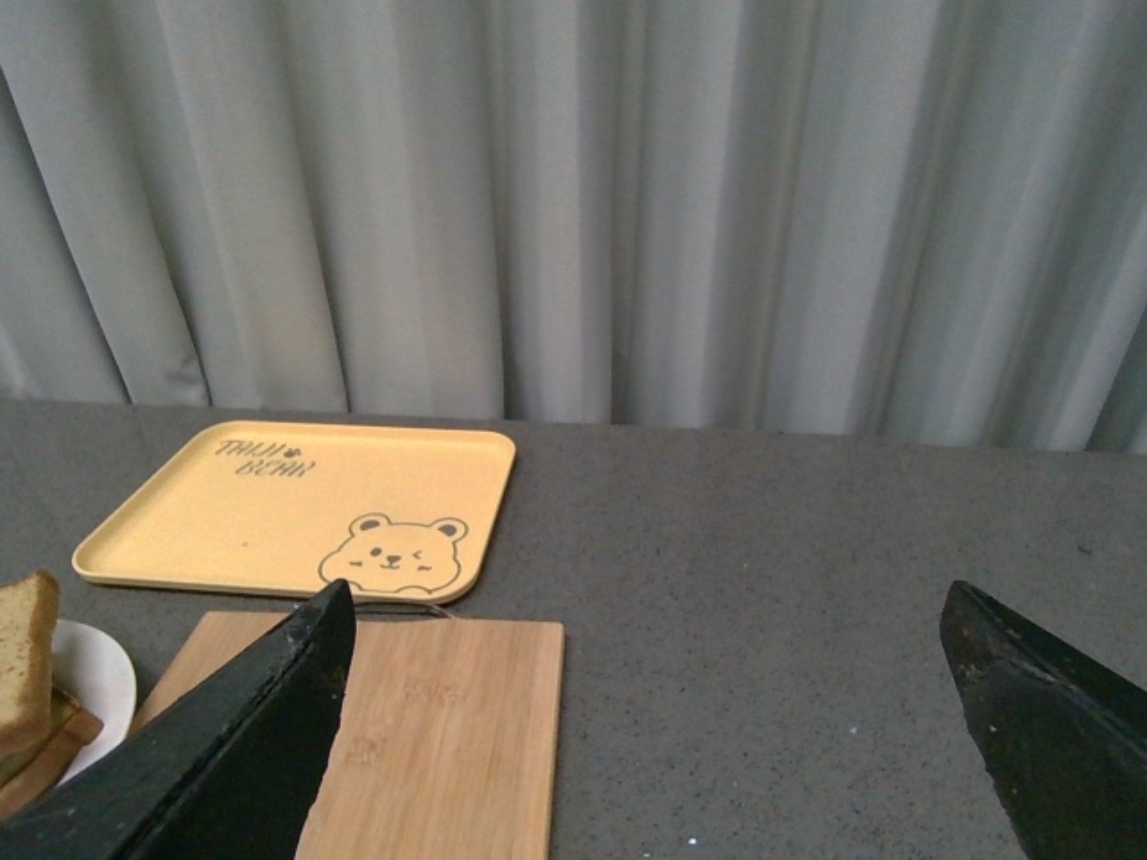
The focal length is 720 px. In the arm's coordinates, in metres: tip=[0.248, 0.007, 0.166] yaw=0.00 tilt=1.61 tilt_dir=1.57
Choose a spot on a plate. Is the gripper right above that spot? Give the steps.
Plate: at (94, 670)
Where the gripper would land: below the image
Error right in the image ≈ -0.298 m
Error up in the image ≈ 0.224 m
Image right, in the arm's axes = (cos(yaw), sin(yaw)) = (cos(0.00), sin(0.00)) = (1.000, 0.000)
Image up, in the arm's axes = (-sin(yaw), cos(yaw)) = (0.000, 1.000)
Move = error right · image right + error up · image up = -0.298 · (1.000, 0.000) + 0.224 · (0.000, 1.000) = (-0.298, 0.224) m
New position = tip + move = (0.248, 0.007) + (-0.298, 0.224) = (-0.050, 0.231) m
Distance to move = √((-0.298)² + 0.224²) = 0.373 m
Lined up (within 0.02 m)? 0.373 ≥ 0.02, so no
